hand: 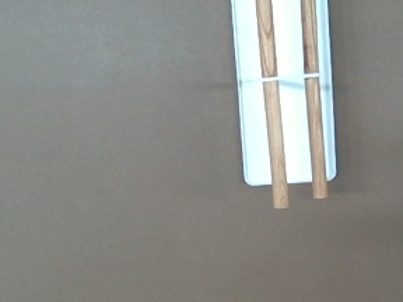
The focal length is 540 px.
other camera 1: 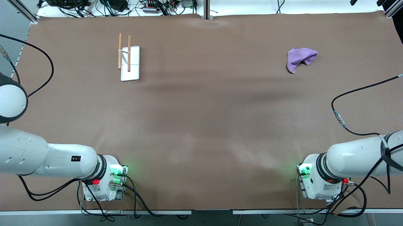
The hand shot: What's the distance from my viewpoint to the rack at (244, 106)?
about 62.1 centimetres
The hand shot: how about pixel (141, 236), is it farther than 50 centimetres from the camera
yes
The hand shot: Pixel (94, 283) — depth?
about 67.4 centimetres
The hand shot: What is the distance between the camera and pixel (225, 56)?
about 62.0 centimetres
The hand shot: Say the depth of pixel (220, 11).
about 61.4 centimetres
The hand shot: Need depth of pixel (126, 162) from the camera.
about 65.0 centimetres
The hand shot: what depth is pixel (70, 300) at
about 68.1 centimetres
